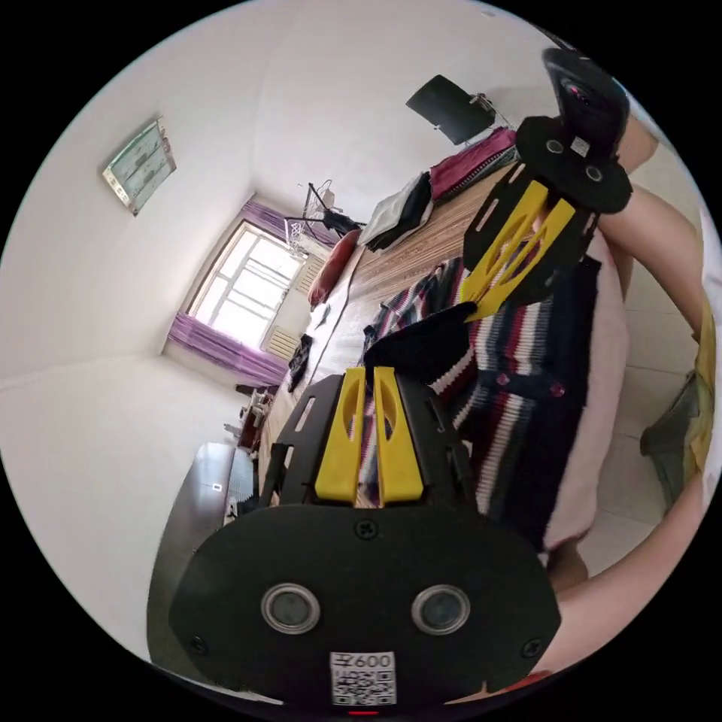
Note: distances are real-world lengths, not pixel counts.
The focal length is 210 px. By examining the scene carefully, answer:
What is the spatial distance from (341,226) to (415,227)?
3.184 meters

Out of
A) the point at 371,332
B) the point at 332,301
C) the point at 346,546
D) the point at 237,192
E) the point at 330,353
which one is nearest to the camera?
the point at 346,546

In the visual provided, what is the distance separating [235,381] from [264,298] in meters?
2.503

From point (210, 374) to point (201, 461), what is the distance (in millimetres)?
3756

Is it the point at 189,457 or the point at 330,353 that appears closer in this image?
the point at 330,353

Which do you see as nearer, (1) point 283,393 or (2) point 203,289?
(1) point 283,393

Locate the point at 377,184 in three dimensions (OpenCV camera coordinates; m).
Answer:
(0.248, -3.590, 3.293)

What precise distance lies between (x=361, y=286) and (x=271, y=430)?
1.831m

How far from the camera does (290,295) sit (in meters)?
5.638

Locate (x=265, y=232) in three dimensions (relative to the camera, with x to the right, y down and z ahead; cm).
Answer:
(-292.3, -391.1, 511.2)

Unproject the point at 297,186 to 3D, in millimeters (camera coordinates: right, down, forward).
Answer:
(-1672, -4450, 4003)

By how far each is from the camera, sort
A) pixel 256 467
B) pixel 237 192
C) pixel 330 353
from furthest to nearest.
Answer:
pixel 237 192 → pixel 256 467 → pixel 330 353

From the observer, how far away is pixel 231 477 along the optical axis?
2024 mm

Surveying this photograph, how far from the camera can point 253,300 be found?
17.751ft

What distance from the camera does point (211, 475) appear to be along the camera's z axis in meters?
1.892

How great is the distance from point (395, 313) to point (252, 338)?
577.1cm

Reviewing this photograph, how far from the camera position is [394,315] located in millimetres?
882

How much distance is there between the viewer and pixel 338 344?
1322mm

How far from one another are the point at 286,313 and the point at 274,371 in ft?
5.463

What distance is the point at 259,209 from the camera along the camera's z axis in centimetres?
476.1

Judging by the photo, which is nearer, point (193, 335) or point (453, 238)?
point (453, 238)

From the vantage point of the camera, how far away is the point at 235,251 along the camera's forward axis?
4957mm

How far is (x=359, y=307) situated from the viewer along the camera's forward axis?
1277 millimetres
